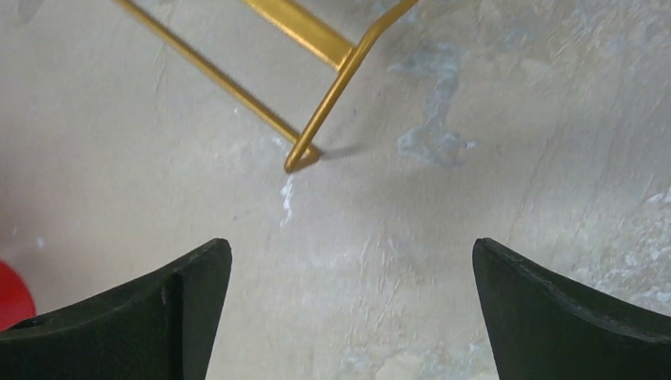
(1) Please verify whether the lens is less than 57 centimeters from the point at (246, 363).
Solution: Yes.
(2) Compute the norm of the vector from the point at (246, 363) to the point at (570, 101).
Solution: 23.4 centimeters.
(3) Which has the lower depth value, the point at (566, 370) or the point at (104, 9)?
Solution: The point at (566, 370).
